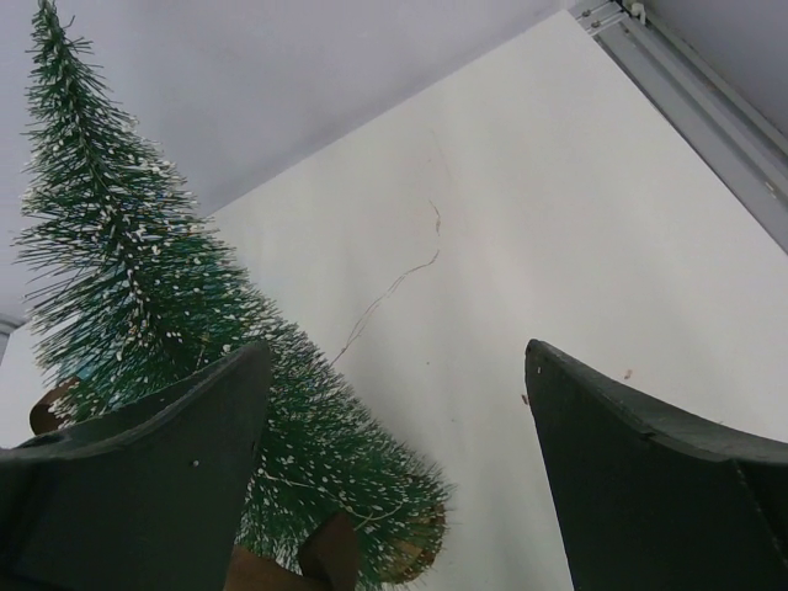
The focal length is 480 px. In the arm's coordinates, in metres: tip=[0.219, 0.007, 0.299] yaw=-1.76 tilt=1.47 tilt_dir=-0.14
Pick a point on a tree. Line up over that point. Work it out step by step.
Tree: at (149, 301)
Going straight down, the gripper lands at: (571, 501)
Error right in the image ~ -0.072 m
Error up in the image ~ 0.018 m
Image right, in the arm's axes = (cos(yaw), sin(yaw)) = (cos(-1.76), sin(-1.76)) = (-0.188, -0.982)
Image up, in the arm's axes = (-sin(yaw), cos(yaw)) = (0.982, -0.188)
Move = error right * image right + error up * image up = -0.072 * (-0.188, -0.982) + 0.018 * (0.982, -0.188) = (0.031, 0.067) m
Goal = tip + move = (0.219, 0.007) + (0.031, 0.067) = (0.250, 0.074) m
Length of the move = sqrt(0.031**2 + 0.067**2) = 0.074 m
Lined up before the move (within 0.02 m)? 0.074 >= 0.02, so no
